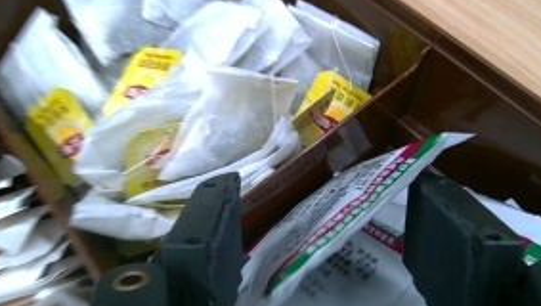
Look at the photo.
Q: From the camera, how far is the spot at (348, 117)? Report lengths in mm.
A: 131
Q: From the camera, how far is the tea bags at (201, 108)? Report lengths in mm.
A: 139
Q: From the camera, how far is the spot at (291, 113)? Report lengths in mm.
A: 156
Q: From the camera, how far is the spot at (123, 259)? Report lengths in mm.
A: 133
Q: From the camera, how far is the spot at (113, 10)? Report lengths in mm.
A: 172
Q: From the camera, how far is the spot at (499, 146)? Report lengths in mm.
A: 138
